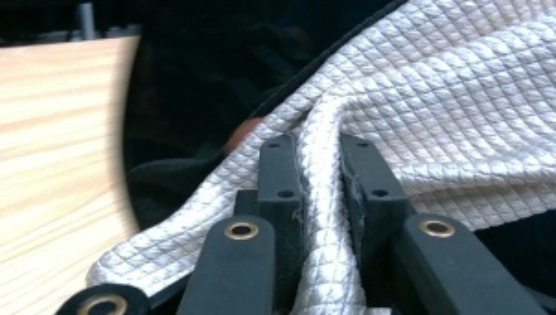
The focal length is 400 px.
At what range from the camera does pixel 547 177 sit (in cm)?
10.8

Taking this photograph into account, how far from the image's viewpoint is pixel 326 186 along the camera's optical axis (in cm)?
9.5

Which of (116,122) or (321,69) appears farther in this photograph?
(116,122)

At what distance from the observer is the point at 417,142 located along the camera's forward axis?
0.386 ft

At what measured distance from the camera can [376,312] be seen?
82 millimetres

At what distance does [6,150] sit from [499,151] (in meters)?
0.288

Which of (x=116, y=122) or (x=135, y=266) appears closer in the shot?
(x=135, y=266)

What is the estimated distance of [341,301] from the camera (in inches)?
3.11

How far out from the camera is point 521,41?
109mm

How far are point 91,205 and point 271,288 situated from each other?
8.26 inches

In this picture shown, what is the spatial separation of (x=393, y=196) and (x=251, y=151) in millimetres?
54

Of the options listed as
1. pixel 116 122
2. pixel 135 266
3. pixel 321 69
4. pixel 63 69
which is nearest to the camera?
pixel 135 266

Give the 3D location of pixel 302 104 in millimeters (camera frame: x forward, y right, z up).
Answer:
(123, 8, 16)

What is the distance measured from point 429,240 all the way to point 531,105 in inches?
2.59

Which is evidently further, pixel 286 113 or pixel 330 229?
pixel 286 113

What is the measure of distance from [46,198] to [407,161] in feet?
0.695

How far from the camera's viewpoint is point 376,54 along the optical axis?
12.3 cm

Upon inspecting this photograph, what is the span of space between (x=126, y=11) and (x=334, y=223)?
2.419 metres

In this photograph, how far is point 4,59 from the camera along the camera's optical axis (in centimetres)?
37.7

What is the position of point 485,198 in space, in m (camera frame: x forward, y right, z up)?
(0.119, 0.063, -0.012)

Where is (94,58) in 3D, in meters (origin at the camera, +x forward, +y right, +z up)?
(0.416, -0.186, 0.101)

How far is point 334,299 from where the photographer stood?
0.259ft

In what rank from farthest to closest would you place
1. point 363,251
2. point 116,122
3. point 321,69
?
1. point 116,122
2. point 321,69
3. point 363,251
